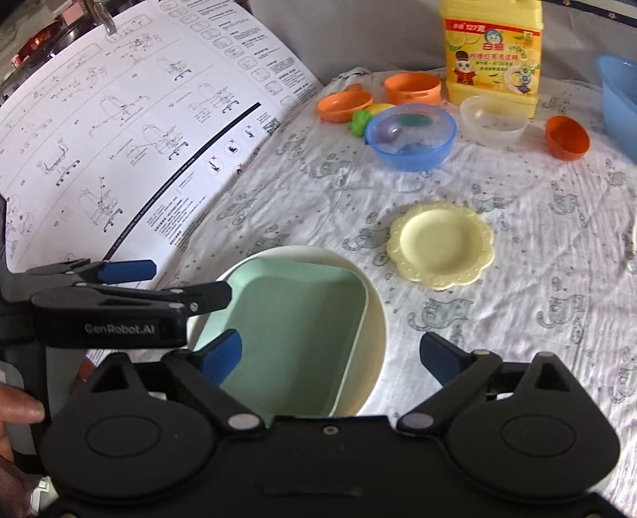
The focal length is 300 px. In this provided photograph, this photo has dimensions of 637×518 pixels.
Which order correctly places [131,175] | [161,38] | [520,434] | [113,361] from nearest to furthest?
[520,434]
[113,361]
[131,175]
[161,38]

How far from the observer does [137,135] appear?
1.228 ft

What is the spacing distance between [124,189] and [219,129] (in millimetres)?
192

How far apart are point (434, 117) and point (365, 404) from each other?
319mm

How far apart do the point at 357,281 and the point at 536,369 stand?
177 millimetres

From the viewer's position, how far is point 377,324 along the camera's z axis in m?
0.211

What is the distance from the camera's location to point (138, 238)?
0.366 metres

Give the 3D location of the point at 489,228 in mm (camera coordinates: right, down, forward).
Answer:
(150, -32, 247)

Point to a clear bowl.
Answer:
[494,118]

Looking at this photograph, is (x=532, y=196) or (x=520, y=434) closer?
(x=520, y=434)

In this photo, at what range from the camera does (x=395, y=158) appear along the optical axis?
0.290 m

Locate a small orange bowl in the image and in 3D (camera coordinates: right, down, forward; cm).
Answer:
[567, 138], at (31.3, -16.4, 26.7)

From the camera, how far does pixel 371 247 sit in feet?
0.915

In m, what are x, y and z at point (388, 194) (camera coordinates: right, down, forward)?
(0.063, -0.073, 0.306)

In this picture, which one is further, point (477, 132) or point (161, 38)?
point (161, 38)

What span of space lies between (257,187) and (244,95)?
245 mm

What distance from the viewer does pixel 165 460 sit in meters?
0.039

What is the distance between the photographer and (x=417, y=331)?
0.220 metres

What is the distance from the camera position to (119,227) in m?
0.351
